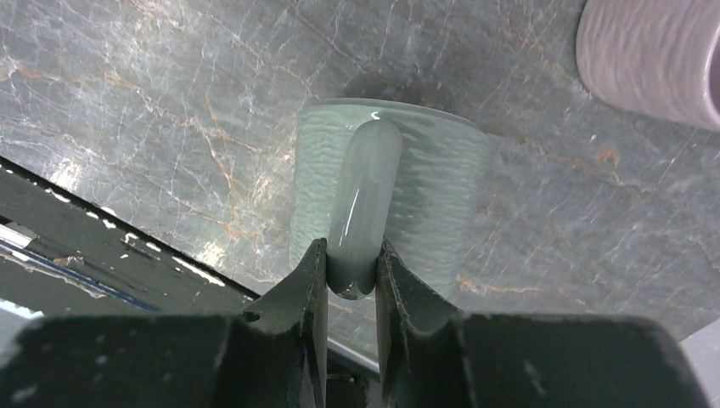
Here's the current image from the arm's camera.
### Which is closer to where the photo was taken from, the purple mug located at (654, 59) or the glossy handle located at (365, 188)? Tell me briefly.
The glossy handle, it seems.

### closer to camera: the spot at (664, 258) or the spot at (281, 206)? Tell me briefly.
The spot at (281, 206), it seems.

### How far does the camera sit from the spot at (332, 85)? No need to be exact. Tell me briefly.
9 inches from the camera.

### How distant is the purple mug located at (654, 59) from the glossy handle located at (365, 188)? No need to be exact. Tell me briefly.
That's roughly 7 inches.

